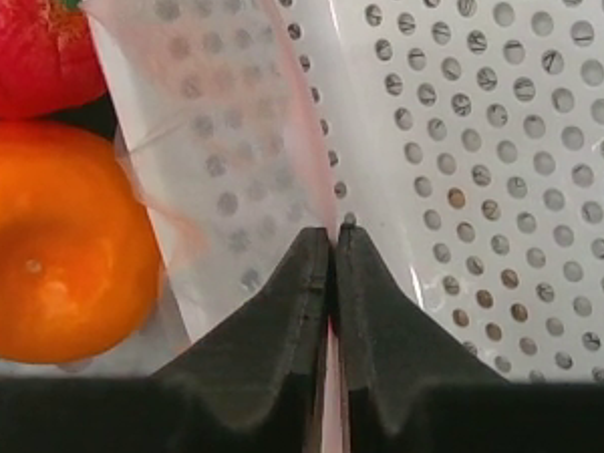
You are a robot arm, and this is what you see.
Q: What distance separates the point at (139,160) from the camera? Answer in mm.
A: 212 millimeters.
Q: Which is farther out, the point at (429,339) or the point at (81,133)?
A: The point at (81,133).
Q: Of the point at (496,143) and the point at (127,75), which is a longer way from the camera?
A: The point at (496,143).
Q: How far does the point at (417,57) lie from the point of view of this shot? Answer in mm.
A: 257 millimeters.
